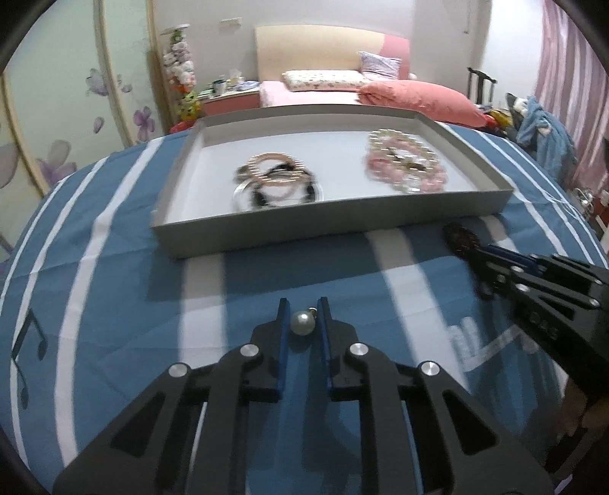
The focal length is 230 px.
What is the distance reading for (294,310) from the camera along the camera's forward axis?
0.13m

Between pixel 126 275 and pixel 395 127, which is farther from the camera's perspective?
pixel 395 127

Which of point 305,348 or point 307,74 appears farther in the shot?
point 307,74

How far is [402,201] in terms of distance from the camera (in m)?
0.14

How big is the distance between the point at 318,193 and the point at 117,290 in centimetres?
17.9

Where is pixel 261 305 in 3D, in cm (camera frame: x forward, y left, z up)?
(13.1, 2.5, -3.3)

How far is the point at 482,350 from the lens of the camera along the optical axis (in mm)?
107

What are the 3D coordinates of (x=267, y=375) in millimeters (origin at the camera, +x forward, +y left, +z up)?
(66, 11, -40)

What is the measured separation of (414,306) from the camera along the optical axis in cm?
13.0

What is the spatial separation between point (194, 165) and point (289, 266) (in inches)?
6.55

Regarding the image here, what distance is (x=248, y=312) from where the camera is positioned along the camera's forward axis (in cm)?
12.8

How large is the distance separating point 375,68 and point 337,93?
669mm

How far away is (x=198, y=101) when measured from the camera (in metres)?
1.50

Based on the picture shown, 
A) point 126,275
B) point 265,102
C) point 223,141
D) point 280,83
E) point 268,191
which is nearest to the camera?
point 126,275

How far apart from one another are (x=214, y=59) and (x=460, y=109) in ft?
6.30

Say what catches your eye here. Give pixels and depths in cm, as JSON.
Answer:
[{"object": "tray", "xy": [267, 236], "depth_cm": 14.9}, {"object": "white pearl pendant", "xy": [303, 323], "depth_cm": 11.5}]

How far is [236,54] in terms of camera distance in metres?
1.43

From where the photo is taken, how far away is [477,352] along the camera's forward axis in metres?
0.11
